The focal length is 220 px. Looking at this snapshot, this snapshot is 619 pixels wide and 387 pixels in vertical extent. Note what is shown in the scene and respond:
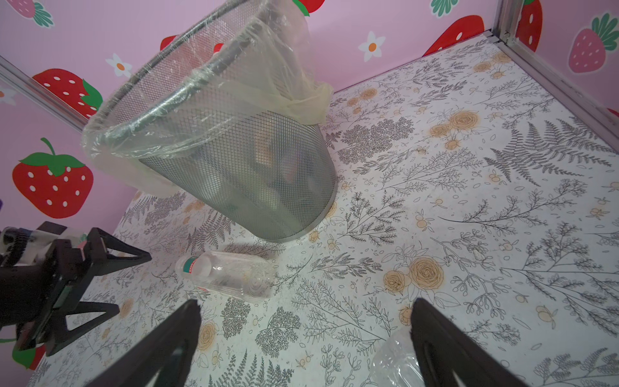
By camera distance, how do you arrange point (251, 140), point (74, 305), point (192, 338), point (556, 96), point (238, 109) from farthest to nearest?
point (556, 96)
point (74, 305)
point (251, 140)
point (238, 109)
point (192, 338)

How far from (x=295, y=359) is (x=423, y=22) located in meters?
0.68

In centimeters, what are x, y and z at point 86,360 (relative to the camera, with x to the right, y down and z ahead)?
(-46.1, 33.4, 45.5)

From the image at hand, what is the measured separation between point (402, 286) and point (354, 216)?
0.12 m

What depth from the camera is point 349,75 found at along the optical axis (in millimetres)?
600

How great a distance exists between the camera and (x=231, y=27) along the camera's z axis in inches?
13.52

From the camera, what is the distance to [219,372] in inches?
12.91

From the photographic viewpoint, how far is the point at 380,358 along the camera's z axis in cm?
25.9

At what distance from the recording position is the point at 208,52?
1.204 feet

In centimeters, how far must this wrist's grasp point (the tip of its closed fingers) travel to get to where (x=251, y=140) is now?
17.9

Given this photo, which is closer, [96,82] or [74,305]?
[74,305]

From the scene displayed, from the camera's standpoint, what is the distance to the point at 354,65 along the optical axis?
1.906 ft

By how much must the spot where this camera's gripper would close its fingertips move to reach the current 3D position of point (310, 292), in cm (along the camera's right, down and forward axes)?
(0.6, 9.7, 24.1)

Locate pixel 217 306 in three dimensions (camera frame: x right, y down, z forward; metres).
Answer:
(-0.161, 0.196, 0.393)

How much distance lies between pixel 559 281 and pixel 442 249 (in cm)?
10.7

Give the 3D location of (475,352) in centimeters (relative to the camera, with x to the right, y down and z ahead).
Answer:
(5.2, 4.6, 6.6)

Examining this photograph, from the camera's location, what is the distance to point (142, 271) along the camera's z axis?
53.7 cm

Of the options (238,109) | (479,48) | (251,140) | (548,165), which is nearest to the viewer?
(238,109)

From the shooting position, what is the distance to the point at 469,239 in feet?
0.94

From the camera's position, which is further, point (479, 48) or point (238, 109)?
point (479, 48)

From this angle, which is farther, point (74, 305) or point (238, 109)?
point (74, 305)

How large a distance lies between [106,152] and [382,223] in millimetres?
350

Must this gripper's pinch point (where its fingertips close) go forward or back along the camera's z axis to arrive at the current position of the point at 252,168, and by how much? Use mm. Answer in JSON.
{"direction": "forward", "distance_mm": 161}

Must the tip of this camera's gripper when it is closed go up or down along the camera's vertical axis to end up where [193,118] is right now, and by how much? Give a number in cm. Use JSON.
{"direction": "up", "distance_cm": 10.8}

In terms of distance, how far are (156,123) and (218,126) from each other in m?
0.05

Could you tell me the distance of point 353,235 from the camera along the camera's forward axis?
355 millimetres

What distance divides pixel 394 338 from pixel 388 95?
0.45 meters
